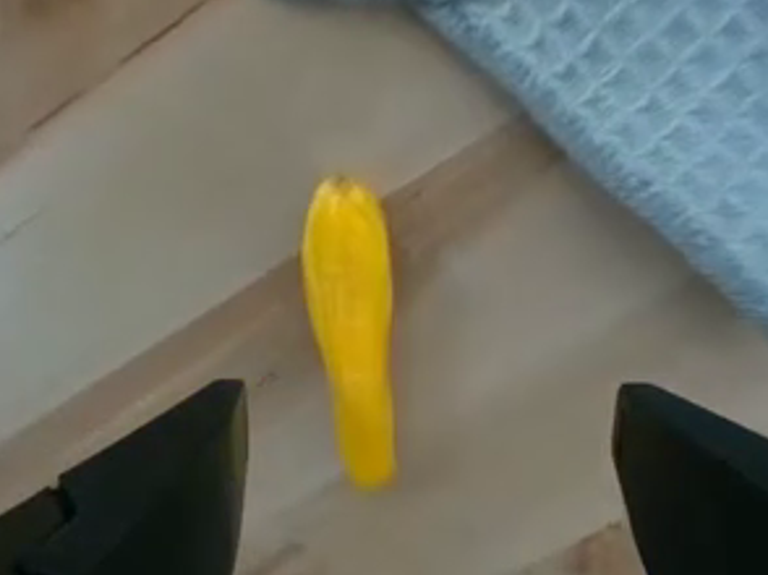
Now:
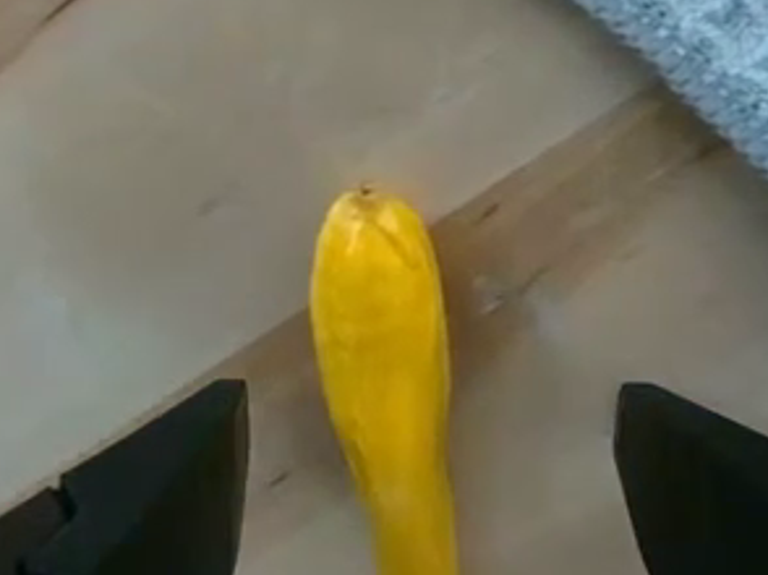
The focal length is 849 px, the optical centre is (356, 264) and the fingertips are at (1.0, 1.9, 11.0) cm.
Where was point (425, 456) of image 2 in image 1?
[378, 353]
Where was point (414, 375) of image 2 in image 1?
[372, 299]
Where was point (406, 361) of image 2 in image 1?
[367, 290]
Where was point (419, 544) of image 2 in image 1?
[369, 412]
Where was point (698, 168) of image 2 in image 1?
[546, 167]
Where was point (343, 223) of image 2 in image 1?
[327, 197]
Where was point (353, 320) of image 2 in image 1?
[333, 262]
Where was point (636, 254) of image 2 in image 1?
[509, 222]
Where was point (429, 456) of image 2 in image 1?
[381, 353]
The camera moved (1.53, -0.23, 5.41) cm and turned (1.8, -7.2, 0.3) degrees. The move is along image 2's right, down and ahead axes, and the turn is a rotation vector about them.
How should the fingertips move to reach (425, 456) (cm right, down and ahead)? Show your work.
In image 1: (378, 353)
Lens distortion: small
Without the rotation = (378, 353) rotated by (-1.8, 7.2, -0.3) degrees = (487, 381)
Parallax in y = 381 - 456 = -75 px
Pixels from centre = 381 - 264 = 117 px
Depth = (focal length * move down - pixels from centre * move ahead) / parallax = (849 * (-0.23) - 117 * 5.41) / (-75) = (-195.27 - 632.97) / (-75) = -828.24 / (-75) = 11.0 cm
Right of the camera = (x - centre x) * depth / focal length = (425 - 356) * 11.0 / 849 = 0.9 cm
Down from the camera = (y - centre y) * depth / focal length = (456 - 264) * 11.0 / 849 = 2.5 cm
Offset = (right, down, depth) - fingertips = (0.9, 2.5, 11.0) - (1.0, 1.9, 11.0) = (-0.1, 0.6, 0.0) cm
Between the fingers? yes
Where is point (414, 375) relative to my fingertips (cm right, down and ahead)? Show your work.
In image 1: (372, 299)
Lens distortion: small
Without the rotation = (372, 299) rotated by (-1.8, 7.2, -0.3) degrees = (480, 326)
Parallax in x = 480 - 414 = 66 px
Pixels from centre = 480 - 356 = 124 px
Depth = (focal length * move right - pixels from centre * move ahead) / parallax = (849 * 1.53 - 124 * 5.41) / 66 = (1298.97 - 670.84) / 66 = 628.13 / 66 = 9.5 cm
Right of the camera = (x - centre x) * depth / focal length = (414 - 356) * 9.5 / 849 = 0.6 cm
Down from the camera = (y - centre y) * depth / focal length = (375 - 264) * 9.5 / 849 = 1.2 cm
Offset = (right, down, depth) - fingertips = (0.6, 1.2, 9.5) - (1.0, 1.9, 11.0) = (-0.4, -0.7, -1.5) cm
Between the fingers? maybe
